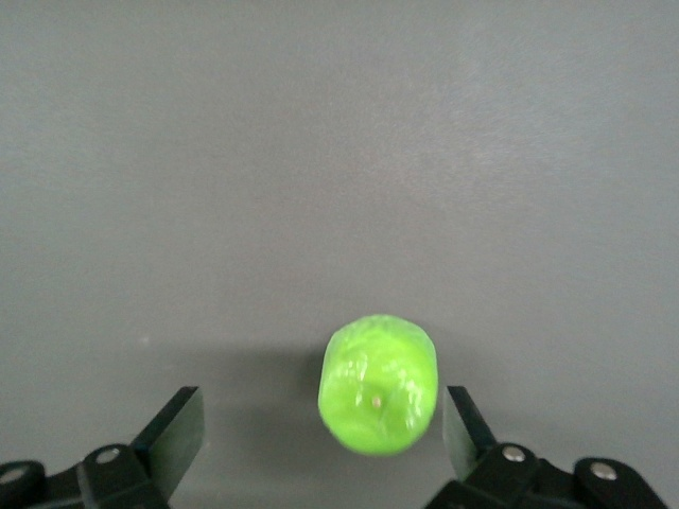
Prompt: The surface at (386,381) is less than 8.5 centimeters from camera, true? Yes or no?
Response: no

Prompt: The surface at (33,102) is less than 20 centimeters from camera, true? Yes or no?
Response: no

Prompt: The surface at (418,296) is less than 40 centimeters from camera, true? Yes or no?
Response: yes

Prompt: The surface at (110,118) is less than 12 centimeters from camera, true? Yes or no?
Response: no

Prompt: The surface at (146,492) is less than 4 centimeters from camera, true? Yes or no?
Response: no

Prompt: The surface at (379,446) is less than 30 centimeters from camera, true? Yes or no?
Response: yes

